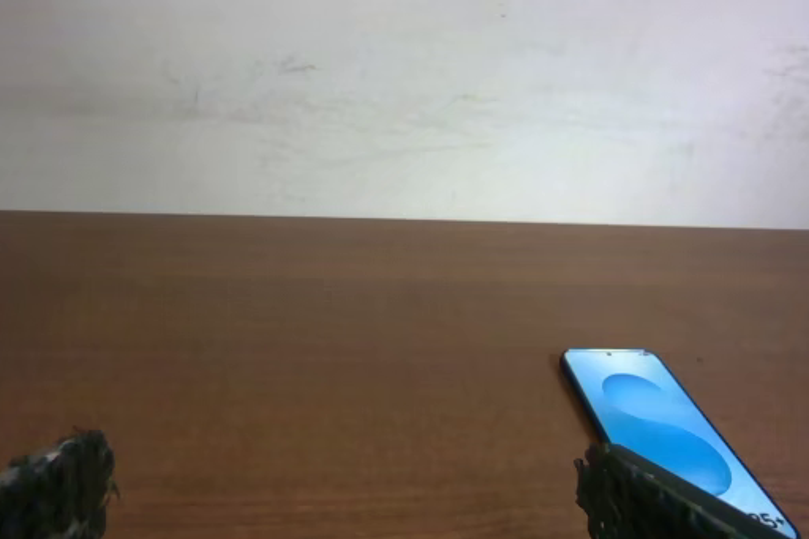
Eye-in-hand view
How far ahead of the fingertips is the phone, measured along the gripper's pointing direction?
198 mm
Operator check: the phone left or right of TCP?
right
